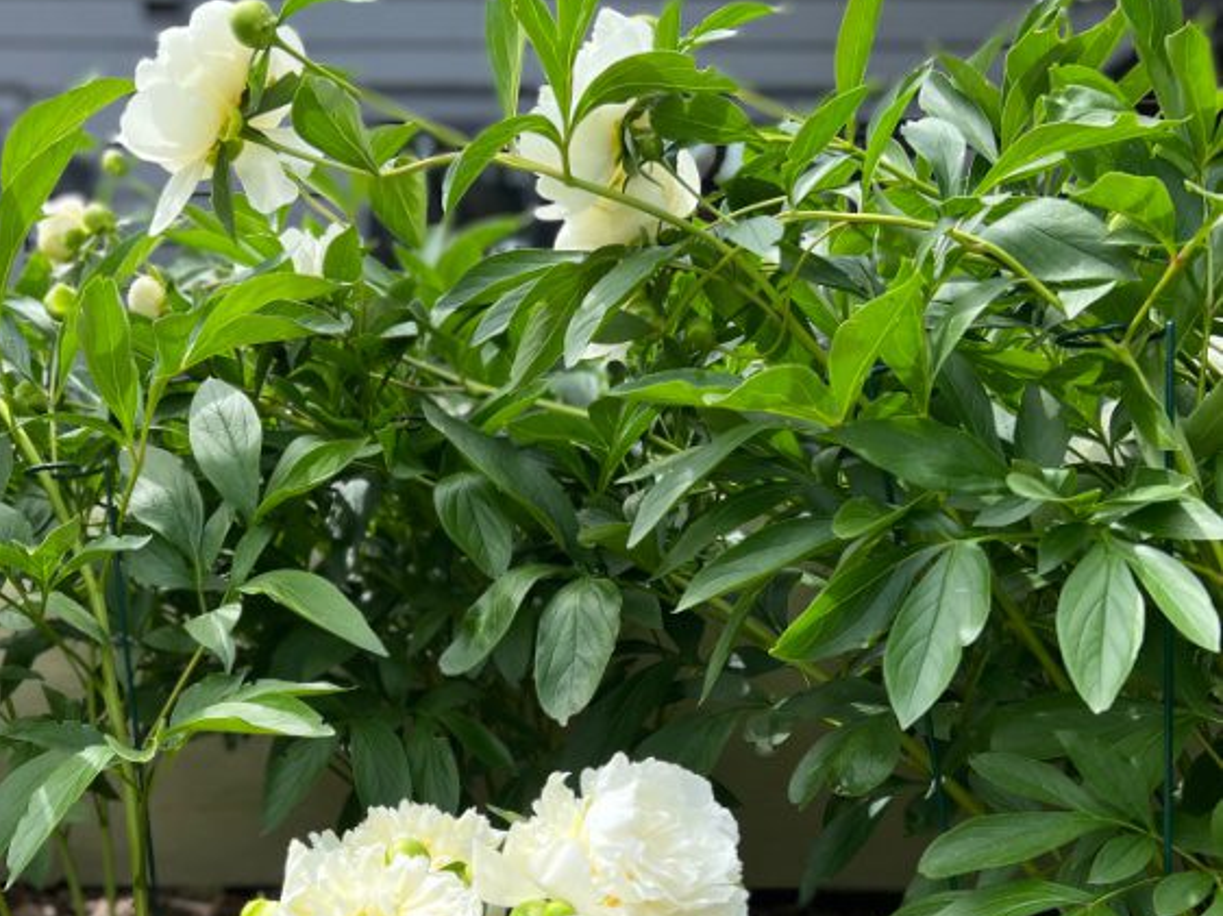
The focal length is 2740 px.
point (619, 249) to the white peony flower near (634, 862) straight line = 0.3 metres.
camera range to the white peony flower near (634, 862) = 1.3 metres.
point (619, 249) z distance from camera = 1.4 metres.
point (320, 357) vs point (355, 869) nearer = Point (355, 869).
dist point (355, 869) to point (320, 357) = 0.4 metres.
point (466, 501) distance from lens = 1.5 metres.
